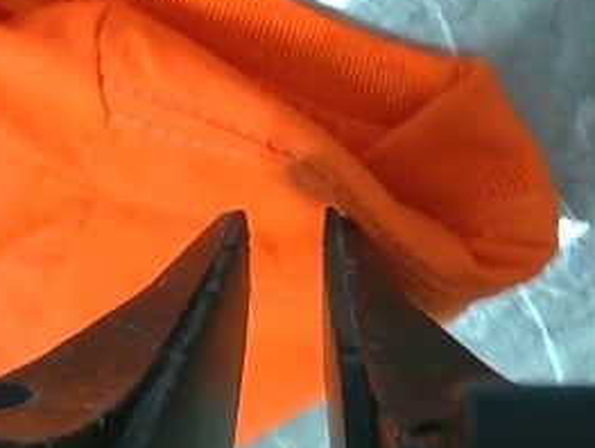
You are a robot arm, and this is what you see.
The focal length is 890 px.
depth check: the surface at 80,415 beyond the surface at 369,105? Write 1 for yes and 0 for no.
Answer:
0
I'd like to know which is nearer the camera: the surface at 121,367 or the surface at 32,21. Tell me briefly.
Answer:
It's the surface at 121,367.
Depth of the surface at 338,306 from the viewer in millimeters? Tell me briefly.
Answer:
About 105 mm.
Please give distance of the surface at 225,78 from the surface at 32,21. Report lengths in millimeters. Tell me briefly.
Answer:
It comes to 43 mm.
